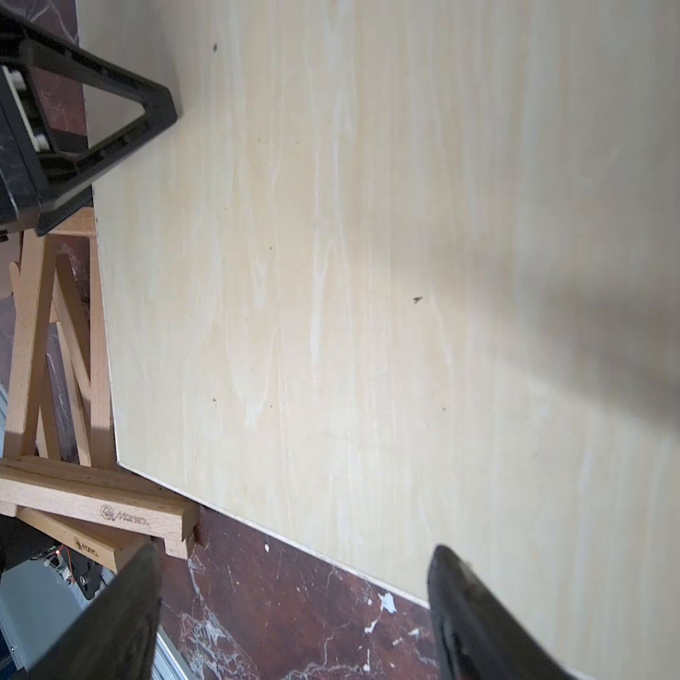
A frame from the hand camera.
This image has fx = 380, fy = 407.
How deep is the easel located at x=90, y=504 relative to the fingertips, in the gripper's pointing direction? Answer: 12.8 cm
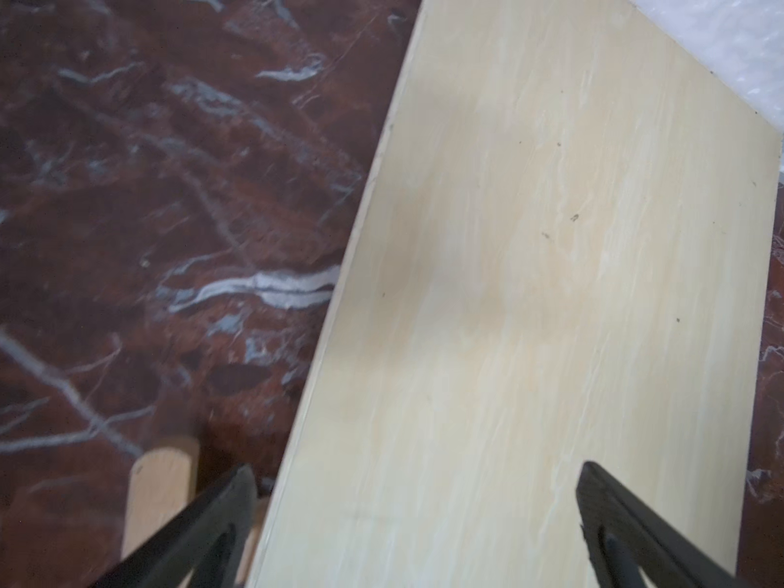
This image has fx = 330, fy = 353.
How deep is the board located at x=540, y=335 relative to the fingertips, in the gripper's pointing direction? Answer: 8.0 cm
